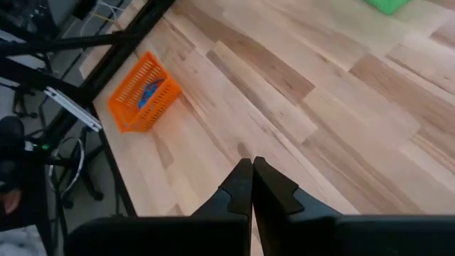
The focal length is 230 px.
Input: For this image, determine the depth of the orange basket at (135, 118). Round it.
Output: 18 inches
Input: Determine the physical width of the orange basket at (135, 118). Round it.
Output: 6 inches
